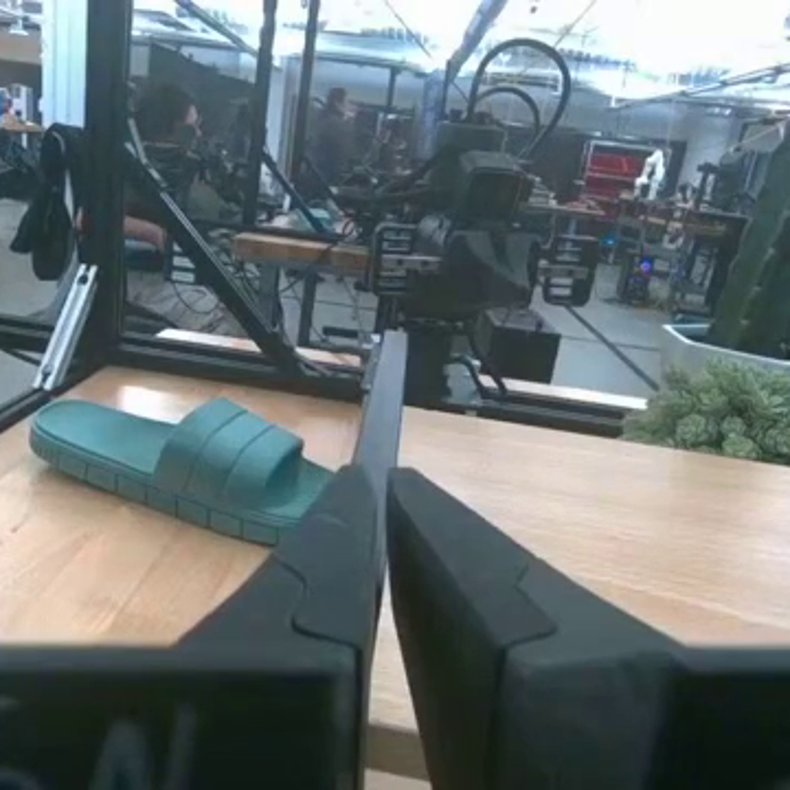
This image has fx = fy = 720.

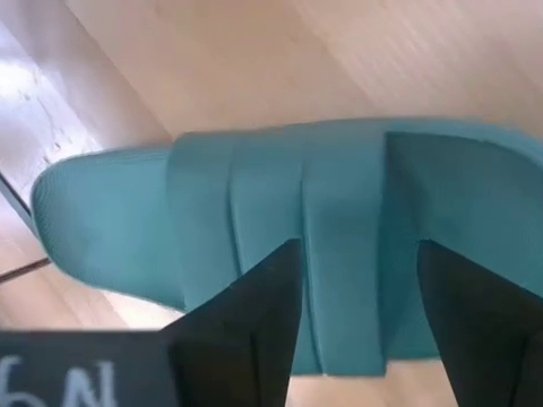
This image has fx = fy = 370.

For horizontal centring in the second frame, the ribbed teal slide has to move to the right.
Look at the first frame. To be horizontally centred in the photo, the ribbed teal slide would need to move right.
